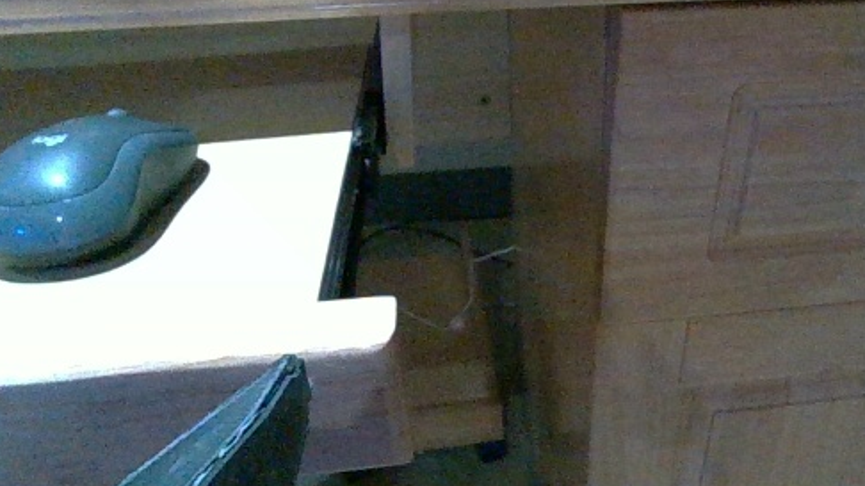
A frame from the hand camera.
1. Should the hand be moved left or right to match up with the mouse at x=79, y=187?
left
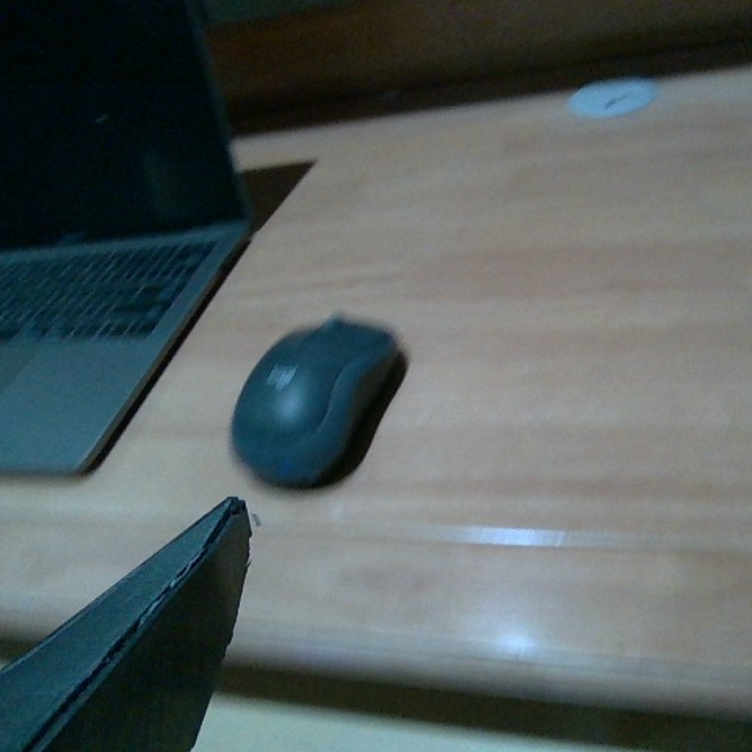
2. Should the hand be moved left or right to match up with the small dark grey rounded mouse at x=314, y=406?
left
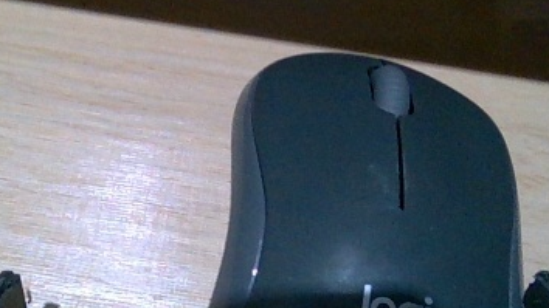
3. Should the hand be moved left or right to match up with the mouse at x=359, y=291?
right
